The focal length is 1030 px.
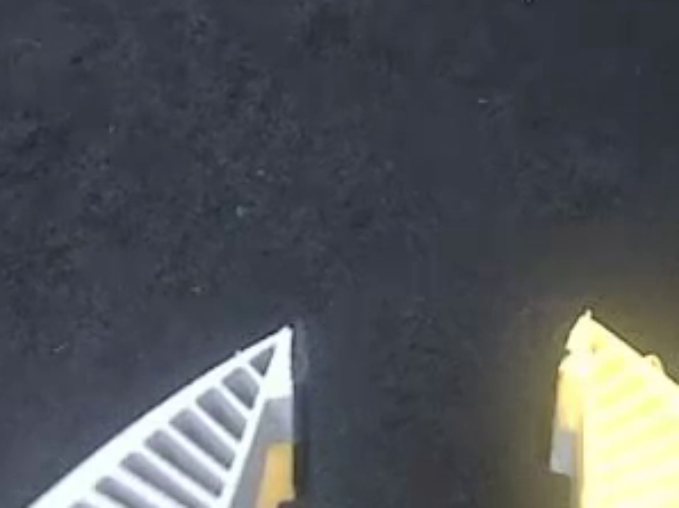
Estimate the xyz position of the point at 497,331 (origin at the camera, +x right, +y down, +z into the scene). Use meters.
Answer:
(0.031, 0.015, 0.204)

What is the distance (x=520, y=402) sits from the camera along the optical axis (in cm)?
20.1

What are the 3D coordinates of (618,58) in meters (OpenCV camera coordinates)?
(0.063, -0.044, 0.227)

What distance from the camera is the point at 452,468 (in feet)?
0.641

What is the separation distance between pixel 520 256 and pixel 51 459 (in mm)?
96

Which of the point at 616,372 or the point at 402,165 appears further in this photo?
the point at 402,165

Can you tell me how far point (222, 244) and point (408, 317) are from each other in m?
0.039

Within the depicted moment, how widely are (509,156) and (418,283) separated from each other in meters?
0.035

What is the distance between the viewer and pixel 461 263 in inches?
8.17

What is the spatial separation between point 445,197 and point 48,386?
0.274 ft

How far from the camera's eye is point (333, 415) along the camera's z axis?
0.639ft

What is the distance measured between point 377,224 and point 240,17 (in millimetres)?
52

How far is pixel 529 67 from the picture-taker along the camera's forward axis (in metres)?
0.223

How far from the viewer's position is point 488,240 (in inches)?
8.26

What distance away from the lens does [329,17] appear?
218 millimetres

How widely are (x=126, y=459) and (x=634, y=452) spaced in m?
0.051

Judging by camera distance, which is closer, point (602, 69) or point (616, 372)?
point (616, 372)

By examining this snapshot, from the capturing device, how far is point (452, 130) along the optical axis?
216mm

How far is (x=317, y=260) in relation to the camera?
20.3 cm

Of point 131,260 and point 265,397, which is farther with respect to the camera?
point 131,260

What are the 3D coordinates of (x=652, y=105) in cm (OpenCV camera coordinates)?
(7.0, -3.3, 22.5)
